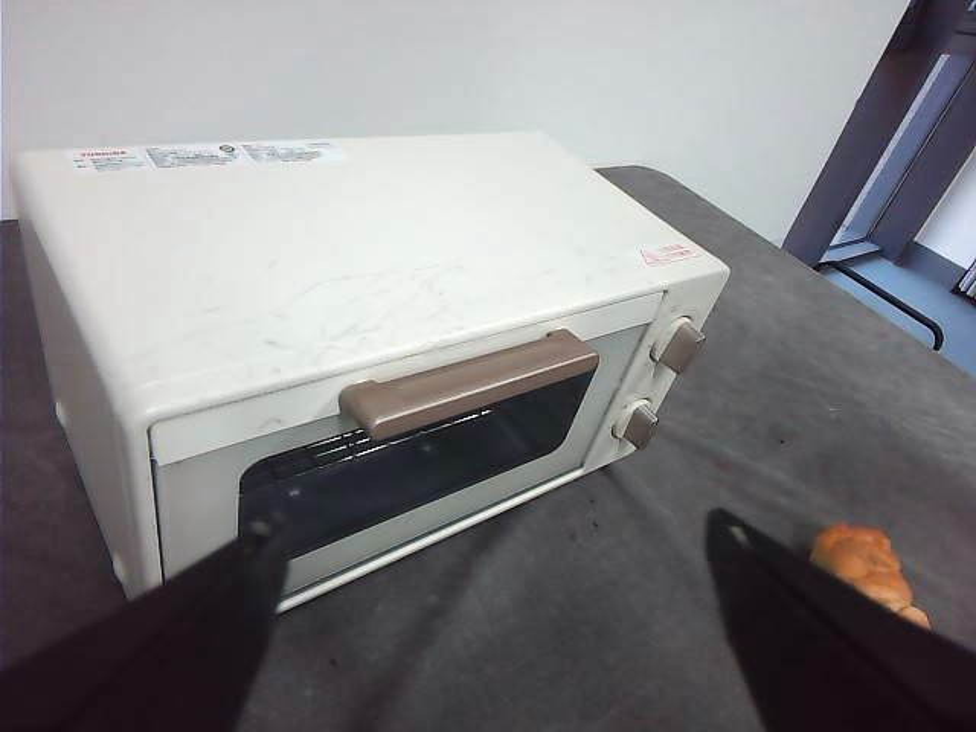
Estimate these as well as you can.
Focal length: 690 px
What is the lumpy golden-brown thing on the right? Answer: It looks like a piece of bread.
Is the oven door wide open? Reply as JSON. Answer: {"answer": "no"}
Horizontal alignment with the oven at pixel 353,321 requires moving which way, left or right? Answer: left
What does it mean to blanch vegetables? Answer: Boil briefly, then chill in ice water.
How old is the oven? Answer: I can't tell the oven's age from a photo.
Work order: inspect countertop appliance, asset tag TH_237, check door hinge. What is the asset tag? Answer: The asset tag is TH_237.
